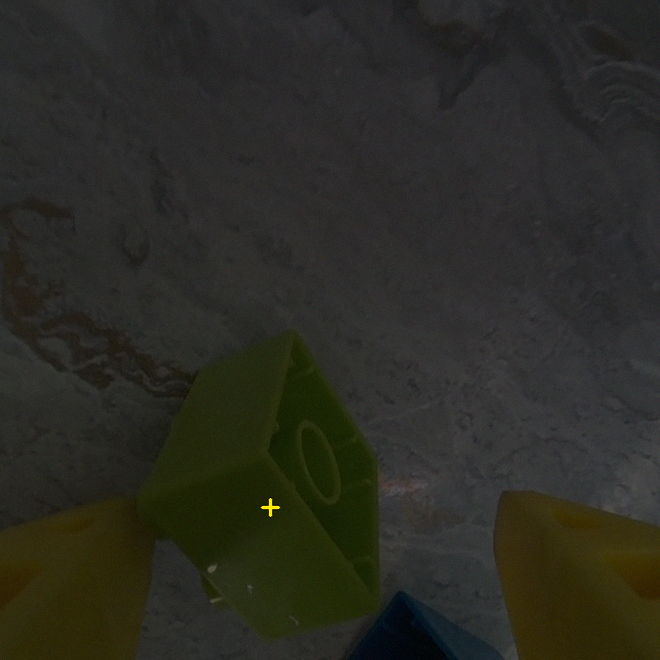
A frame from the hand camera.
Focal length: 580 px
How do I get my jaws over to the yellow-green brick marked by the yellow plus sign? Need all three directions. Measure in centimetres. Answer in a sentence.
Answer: The yellow-green brick marked by the yellow plus sign is 0.7 centimeters left, 1.8 centimeters up and 1.5 centimeters back.
